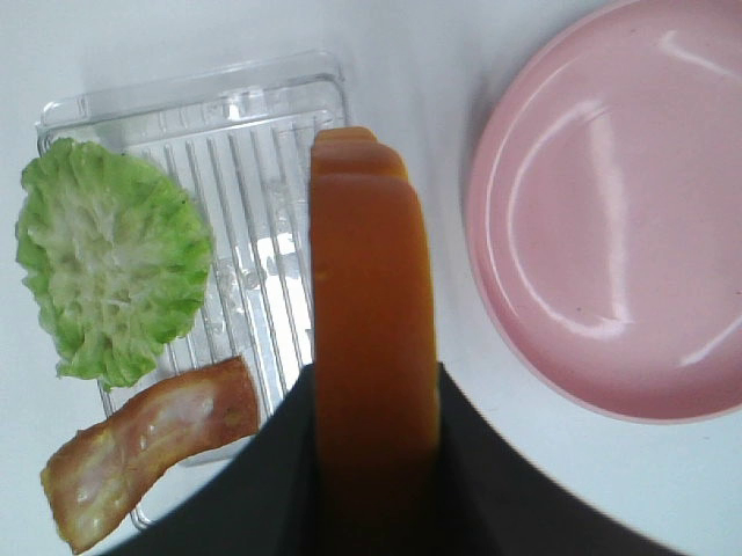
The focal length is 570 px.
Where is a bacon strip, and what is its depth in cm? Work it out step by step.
Location: (144, 446)
Edge pixels: (52, 513), (249, 374)
Apparent size = √((249 - 52)² + (513 - 374)²) = 241 px
Physical size ≈ 10.7 cm
Distance from the camera = focal length × physical size / apparent size = 570 × 10.7 / 241 = 25.3 cm
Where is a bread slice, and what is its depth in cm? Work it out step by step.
Location: (370, 278)
Edge pixels: (315, 342), (435, 339)
Apparent size = √((435 - 315)² + (342 - 339)²) = 120 px
Physical size ≈ 1.8 cm
Distance from the camera = focal length × physical size / apparent size = 570 × 1.8 / 120 = 8.6 cm
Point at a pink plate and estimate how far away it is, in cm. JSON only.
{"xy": [603, 232], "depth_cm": 30.5}
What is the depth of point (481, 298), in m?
0.29
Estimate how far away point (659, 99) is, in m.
0.30
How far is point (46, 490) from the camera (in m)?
0.22
